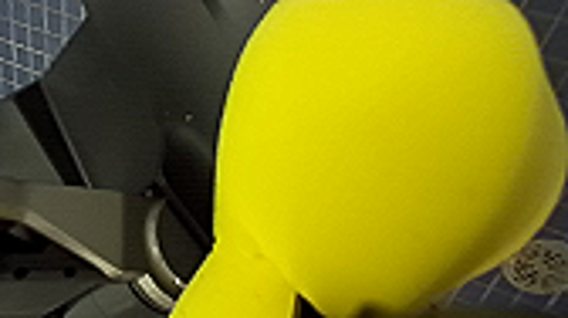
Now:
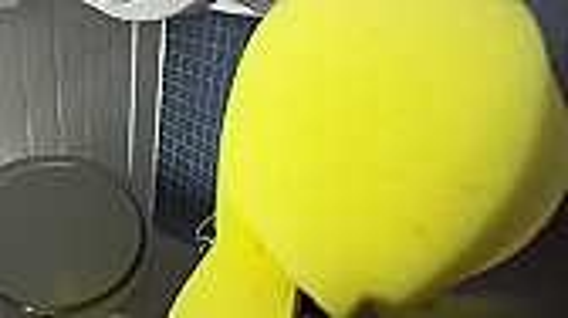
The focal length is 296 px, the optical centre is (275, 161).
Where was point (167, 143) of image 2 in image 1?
out of view
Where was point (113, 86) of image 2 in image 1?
out of view
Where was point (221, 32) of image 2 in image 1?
out of view
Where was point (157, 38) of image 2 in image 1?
out of view
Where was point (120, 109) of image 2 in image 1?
out of view
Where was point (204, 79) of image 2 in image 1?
out of view
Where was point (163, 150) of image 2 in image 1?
out of view
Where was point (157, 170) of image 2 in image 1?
out of view
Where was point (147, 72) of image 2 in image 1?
out of view
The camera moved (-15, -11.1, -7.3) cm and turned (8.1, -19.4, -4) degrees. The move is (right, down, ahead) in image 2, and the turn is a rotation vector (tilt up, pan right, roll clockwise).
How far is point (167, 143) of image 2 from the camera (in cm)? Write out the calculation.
In image 1: out of view, so can't triangulate
Depth by eye ≈ 118.5 cm
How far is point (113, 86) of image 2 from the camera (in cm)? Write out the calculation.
In image 1: out of view, so can't triangulate
Depth by eye ≈ 100.4 cm
